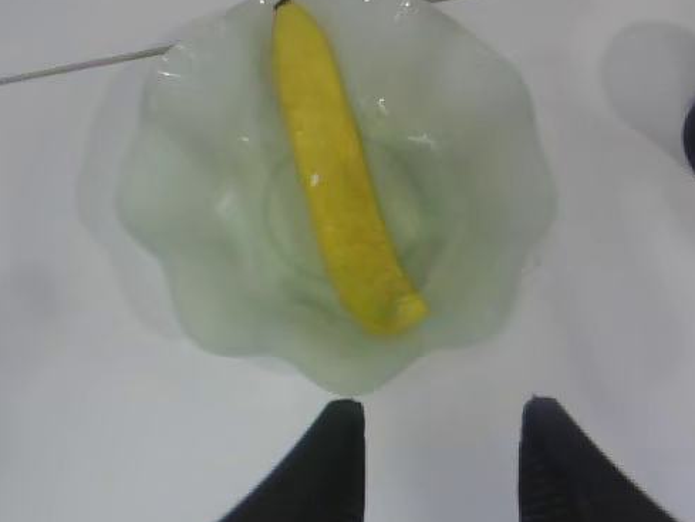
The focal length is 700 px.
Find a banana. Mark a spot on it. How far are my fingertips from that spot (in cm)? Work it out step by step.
Where the fingertips would meet: at (444, 450), depth ≈ 12.0 cm
Banana: at (375, 289), depth ≈ 34.1 cm
Ahead = object depth - fingertip depth = 34.1 - 12.0 = 22.1 cm
Right of the fingertips ≈ -3.0 cm
Down from the fingertips ≈ -2.0 cm
Distance = sqrt(ahead^2 + right^2 + down^2) = sqrt(22.1^2 + (-3.0)^2 + (-2.0)^2) = 22.4 cm
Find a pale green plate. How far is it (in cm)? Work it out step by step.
Pixel: (211, 196)
Opposite edges: (162, 263), (528, 94)
Size in the image = sqrt((528 - 162)^2 + (263 - 94)^2) = 403 px
Actual size ≈ 21.0 cm
Distance from the camera = focal length * actual size / size in the image = 700 * 21.0 / 403 = 36.5 cm
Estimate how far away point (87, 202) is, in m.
0.39
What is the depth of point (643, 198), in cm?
43.8
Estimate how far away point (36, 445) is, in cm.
34.9
